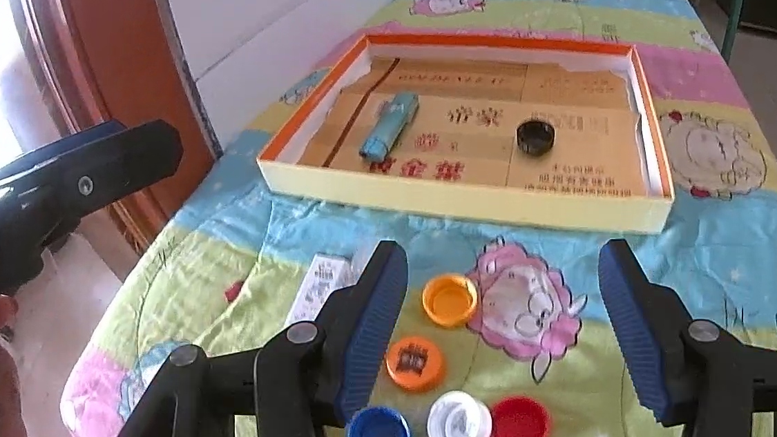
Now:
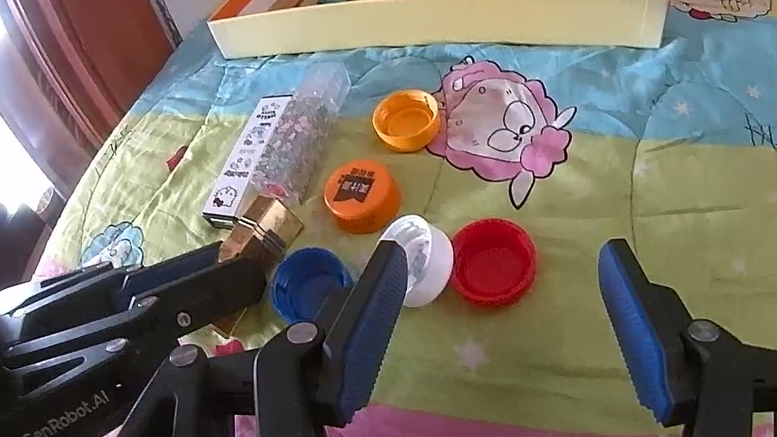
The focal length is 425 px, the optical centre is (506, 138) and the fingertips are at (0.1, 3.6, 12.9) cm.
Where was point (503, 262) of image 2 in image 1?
[525, 425]
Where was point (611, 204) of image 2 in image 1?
[608, 383]
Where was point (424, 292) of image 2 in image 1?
out of view
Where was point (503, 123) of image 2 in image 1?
[527, 308]
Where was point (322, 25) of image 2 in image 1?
[370, 191]
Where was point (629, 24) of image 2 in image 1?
[637, 216]
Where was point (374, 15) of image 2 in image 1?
[419, 192]
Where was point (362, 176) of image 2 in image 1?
[418, 351]
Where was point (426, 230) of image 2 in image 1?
[471, 404]
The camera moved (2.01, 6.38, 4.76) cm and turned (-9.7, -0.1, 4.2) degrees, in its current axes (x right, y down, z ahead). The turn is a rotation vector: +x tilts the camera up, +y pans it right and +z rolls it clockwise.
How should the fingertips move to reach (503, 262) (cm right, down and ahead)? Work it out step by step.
In image 1: (525, 425)
Lens distortion: too large to triangulate
Depth ≈ 14.6 cm
Right of the camera = (x - centre x) · depth / focal length = (503 - 506) · 14.6 / 425 = -0.1 cm
Down from the camera = (y - centre y) · depth / focal length = (262 - 138) · 14.6 / 425 = 4.3 cm
From the fingertips = (right, down, depth) - fingertips = (-0.1, 4.3, 14.6) - (0.1, 3.6, 12.9) = (-0.2, 0.7, 1.7) cm
Between the fingers? maybe
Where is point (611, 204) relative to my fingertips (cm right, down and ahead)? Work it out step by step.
In image 1: (608, 383)
Lens distortion: too large to triangulate
Depth ≈ 16.4 cm
Right of the camera ≈ 4.2 cm
Down from the camera ≈ 2.6 cm
From the fingertips = (right, down, depth) - fingertips = (4.2, 2.6, 16.4) - (0.1, 3.6, 12.9) = (4.1, -1.0, 3.5) cm
Between the fingers? no
